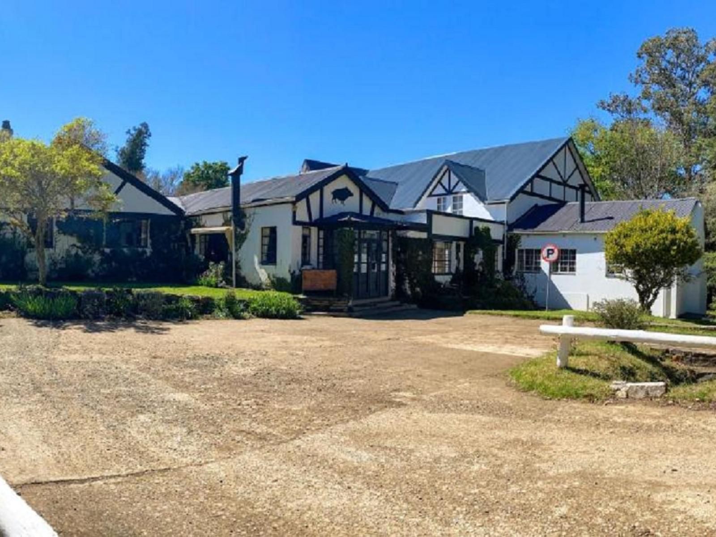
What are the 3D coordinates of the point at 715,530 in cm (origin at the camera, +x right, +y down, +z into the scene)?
(215, 158, 333)

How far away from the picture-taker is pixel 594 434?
5.35 m

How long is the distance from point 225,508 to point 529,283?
20.7 meters

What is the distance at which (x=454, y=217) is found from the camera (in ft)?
69.6

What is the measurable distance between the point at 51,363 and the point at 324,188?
39.8 feet

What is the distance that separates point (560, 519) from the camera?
11.5ft

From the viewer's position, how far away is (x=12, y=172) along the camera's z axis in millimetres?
13242

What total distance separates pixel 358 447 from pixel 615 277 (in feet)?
58.9

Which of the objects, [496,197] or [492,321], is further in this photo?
[496,197]

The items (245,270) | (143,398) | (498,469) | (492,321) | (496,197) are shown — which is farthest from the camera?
(496,197)

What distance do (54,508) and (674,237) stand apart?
16.8 metres

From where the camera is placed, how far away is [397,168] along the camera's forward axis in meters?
30.3

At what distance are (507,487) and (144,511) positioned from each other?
2494 mm

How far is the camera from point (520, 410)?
632 centimetres

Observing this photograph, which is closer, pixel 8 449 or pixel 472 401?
pixel 8 449

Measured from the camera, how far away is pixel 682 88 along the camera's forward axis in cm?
3406

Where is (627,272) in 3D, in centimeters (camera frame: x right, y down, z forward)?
(940, 13, 1931)

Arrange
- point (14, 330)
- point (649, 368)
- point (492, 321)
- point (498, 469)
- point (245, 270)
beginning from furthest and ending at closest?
point (245, 270)
point (492, 321)
point (14, 330)
point (649, 368)
point (498, 469)

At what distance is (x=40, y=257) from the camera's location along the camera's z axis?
50.7 feet

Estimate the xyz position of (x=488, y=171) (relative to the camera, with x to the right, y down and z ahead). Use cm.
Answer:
(623, -463, 2631)

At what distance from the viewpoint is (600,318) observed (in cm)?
950

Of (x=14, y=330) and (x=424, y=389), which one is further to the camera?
(x=14, y=330)

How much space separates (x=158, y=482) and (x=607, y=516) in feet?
10.2
